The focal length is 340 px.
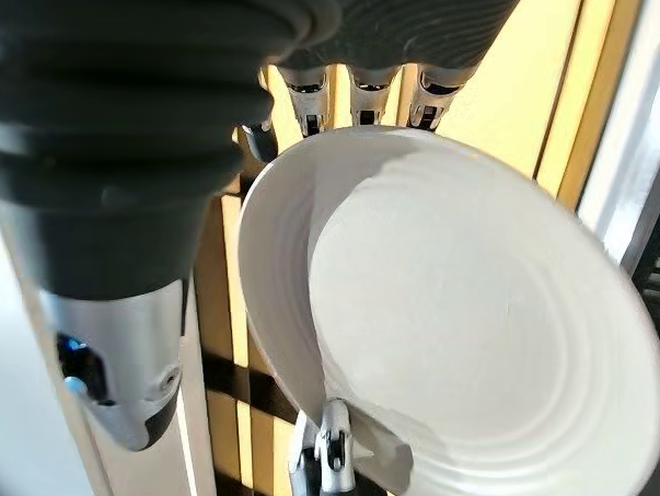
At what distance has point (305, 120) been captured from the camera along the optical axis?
16.1 centimetres

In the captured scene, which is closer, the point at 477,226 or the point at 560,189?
the point at 477,226

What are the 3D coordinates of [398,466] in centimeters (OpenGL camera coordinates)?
(3.4, -10.7, -16.7)

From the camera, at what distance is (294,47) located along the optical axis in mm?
66

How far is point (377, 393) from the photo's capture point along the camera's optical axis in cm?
17.6

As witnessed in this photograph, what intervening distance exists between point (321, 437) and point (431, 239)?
0.117m

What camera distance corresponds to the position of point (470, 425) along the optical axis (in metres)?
0.149

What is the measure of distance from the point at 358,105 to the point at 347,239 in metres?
0.053

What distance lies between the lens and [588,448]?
0.109 metres

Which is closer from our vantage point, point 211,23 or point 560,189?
point 211,23

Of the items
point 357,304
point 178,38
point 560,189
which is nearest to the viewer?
point 178,38

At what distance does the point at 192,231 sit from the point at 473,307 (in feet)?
0.341

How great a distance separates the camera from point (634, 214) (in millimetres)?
372

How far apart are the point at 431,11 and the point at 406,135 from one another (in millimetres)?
30

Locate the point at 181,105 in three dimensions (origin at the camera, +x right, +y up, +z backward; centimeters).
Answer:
(-2.2, 2.1, -5.1)

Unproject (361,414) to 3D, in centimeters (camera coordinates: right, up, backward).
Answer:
(1.7, -8.9, -18.3)

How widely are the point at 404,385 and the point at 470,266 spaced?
73 mm

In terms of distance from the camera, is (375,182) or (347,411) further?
(347,411)

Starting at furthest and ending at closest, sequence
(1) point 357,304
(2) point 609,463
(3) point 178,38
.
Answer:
(1) point 357,304, (2) point 609,463, (3) point 178,38

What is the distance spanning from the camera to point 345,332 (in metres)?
0.175

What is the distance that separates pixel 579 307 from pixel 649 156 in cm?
37.4

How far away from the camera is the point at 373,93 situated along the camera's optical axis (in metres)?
0.123

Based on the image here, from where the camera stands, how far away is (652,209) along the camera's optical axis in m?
0.355
